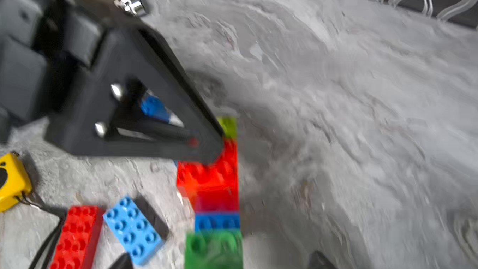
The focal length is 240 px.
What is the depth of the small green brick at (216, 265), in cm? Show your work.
Physical size: about 3.2 cm
Edge pixels: (184, 266), (242, 265)
Size in pixels = sqrt((242 - 184)^2 + (266 - 265)^2) = 58 px
Distance = focal length * physical size / size in pixels = 240 * 3.2 / 58 = 13.2 cm
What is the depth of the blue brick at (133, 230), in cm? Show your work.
Physical size: about 6.4 cm
Edge pixels: (115, 205), (151, 256)
Size in pixels = sqrt((151 - 115)^2 + (256 - 205)^2) = 62 px
Distance = focal length * physical size / size in pixels = 240 * 6.4 / 62 = 24.8 cm
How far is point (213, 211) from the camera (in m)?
0.15
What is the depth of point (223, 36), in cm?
41.1
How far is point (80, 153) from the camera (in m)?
0.12
